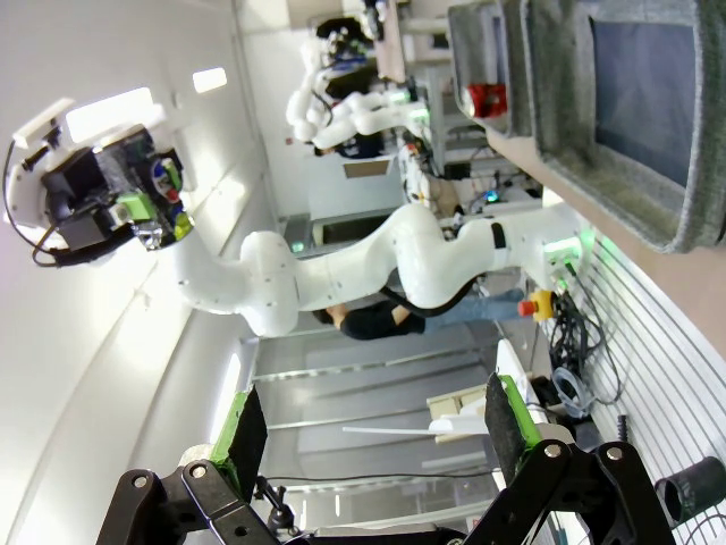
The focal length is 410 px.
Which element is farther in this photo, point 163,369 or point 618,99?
point 163,369

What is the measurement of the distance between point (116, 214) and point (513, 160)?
707 millimetres

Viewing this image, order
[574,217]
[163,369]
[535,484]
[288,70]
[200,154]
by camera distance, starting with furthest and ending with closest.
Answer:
[288,70] > [200,154] > [163,369] > [574,217] > [535,484]

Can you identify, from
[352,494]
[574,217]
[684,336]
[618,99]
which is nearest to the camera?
[618,99]

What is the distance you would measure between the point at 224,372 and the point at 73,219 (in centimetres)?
327.8

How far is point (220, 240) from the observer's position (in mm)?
3745

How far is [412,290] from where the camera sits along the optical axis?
2.617 feet

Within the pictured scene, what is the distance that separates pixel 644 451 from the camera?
1.933ft

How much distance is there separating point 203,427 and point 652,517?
3.20m

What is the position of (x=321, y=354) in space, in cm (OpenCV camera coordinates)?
(-35.7, 68.6, 398.8)

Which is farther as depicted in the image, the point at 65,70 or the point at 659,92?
the point at 65,70

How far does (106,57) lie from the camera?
2087 mm

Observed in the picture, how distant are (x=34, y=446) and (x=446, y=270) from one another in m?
1.82

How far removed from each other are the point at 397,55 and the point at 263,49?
12.814 ft

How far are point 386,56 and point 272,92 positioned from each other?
357.1cm

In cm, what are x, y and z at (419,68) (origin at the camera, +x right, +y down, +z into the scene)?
(34.2, -121.3, 212.2)

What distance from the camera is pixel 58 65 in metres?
1.62

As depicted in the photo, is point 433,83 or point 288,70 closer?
point 433,83

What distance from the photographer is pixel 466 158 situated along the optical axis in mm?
2367

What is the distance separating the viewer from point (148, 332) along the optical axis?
2390 mm

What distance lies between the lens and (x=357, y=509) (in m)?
2.92

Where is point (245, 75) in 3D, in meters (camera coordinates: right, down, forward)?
(-1.564, -2.885, 5.142)

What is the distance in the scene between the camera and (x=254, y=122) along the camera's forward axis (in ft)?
18.02
